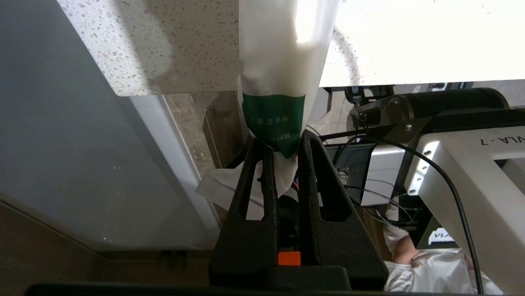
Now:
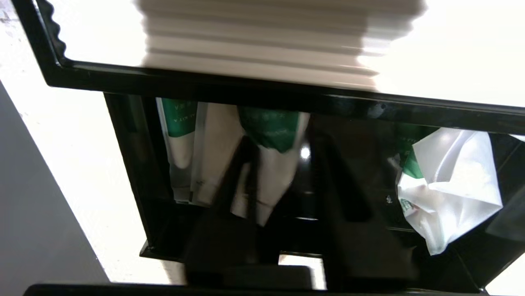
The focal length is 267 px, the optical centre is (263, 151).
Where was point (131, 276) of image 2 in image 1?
[134, 79]
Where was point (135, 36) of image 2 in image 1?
out of view
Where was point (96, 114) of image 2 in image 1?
out of view
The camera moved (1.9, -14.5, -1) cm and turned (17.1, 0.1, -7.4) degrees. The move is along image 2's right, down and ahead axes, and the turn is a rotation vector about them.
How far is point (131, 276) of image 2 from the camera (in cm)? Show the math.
Same point in image 1: (134, 79)
Lens distortion: small
Corrected for the turn = (134, 79) rotated by (-17.1, -0.1, 7.4) degrees = (144, 145)
Disparity in y = 145 - 276 = -131 px
Pixels from centre = 145 - 151 = -6 px
Depth = (focal length * move down - pixels from centre * move ahead) / disparity = (267 * (-14.5) - (-6) * (-1)) / (-131) = (-3871.5 - 6) / (-131) = -3877.5 / (-131) = 29.6 cm
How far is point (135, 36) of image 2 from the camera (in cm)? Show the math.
Same point in image 1: out of view, so can't triangulate
Depth ≈ 7.8 cm
